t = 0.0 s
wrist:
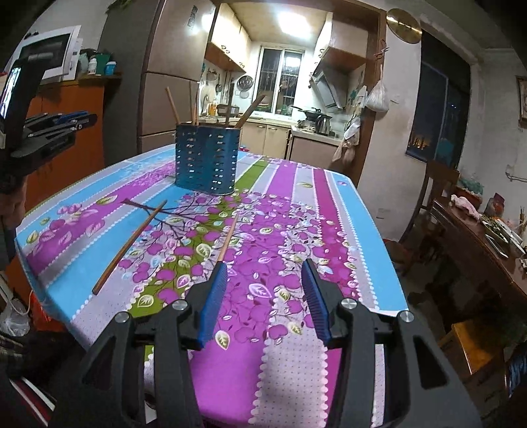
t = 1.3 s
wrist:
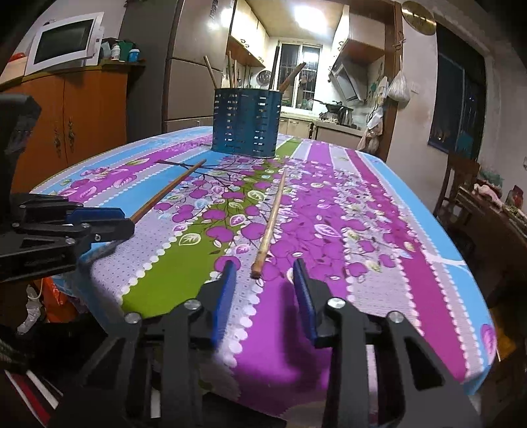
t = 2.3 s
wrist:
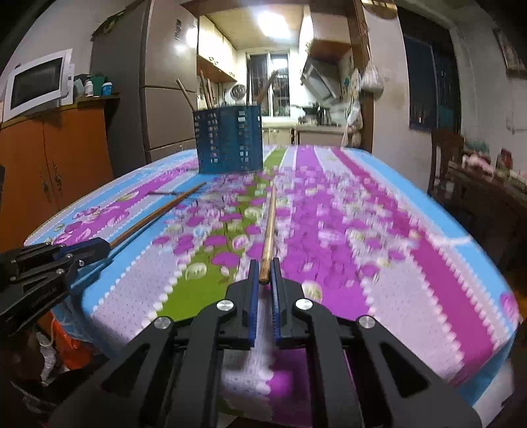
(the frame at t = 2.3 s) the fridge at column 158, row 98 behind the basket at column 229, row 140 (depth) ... 48 cm
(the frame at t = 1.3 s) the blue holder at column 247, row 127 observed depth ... 37 cm
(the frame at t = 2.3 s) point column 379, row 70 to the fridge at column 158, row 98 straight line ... 156 cm
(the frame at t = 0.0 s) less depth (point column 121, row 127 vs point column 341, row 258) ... point column 341, row 258
